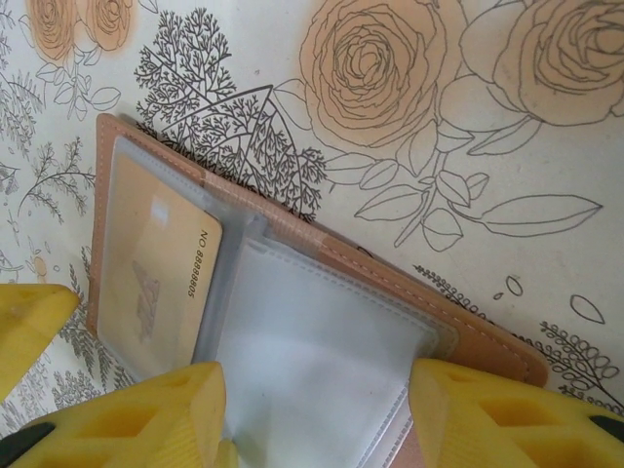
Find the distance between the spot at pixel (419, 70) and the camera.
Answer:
0.082 m or so.
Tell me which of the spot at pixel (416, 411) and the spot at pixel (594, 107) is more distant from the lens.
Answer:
It's the spot at pixel (416, 411).
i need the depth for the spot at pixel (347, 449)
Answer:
Approximately 0.107 m.
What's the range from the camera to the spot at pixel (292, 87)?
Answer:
The spot at pixel (292, 87) sits about 0.100 m away.
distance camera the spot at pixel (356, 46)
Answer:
0.089 m or so.
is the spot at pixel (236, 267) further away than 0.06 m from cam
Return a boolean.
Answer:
True
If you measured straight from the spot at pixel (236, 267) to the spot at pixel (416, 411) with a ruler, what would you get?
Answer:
Close to 0.062 m.
